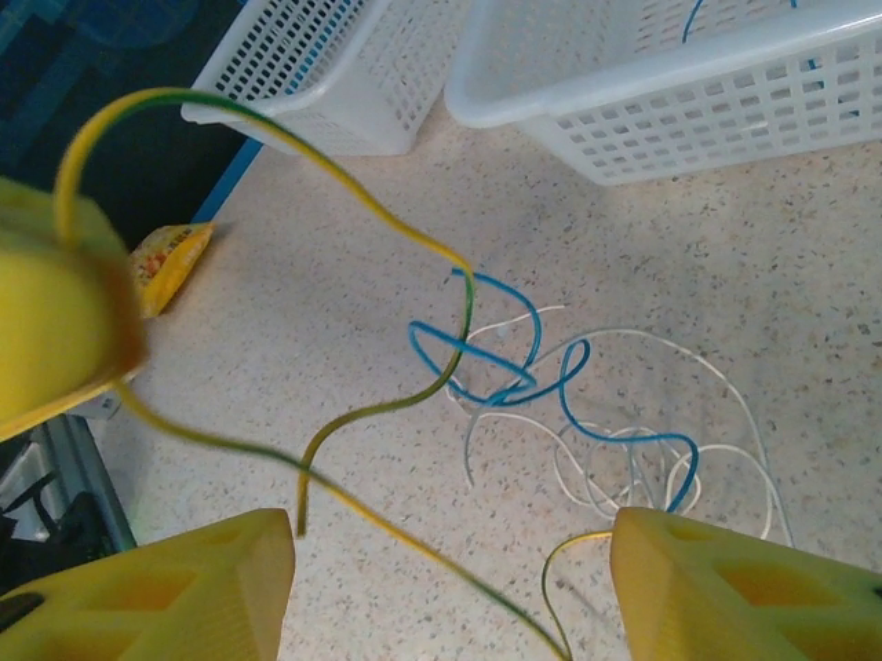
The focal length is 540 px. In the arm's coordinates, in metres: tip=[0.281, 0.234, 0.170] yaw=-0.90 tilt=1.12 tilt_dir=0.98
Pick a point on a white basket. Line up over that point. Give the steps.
White basket: pixel (769, 79)
Spot straight below the gripper: (672, 615)
Offset right in the picture: about 0.091 m
Offset up in the picture: about 0.163 m
Picture right, in the arm's axes = (cos(yaw), sin(yaw)) = (cos(-0.90), sin(-0.90)) = (0.622, -0.783)
Picture up, in the arm's axes = (-sin(yaw), cos(yaw)) = (0.783, 0.622)
Move = offset right * picture right + offset up * picture up = 0.091 * (0.622, -0.783) + 0.163 * (0.783, 0.622) = (0.184, 0.030) m
Target = tip + move = (0.281, 0.234) + (0.184, 0.030) = (0.465, 0.264) m
Length of the move = sqrt(0.184^2 + 0.030^2) = 0.186 m
Lined up before moving (within 0.02 m)? 0.186 >= 0.02, so no
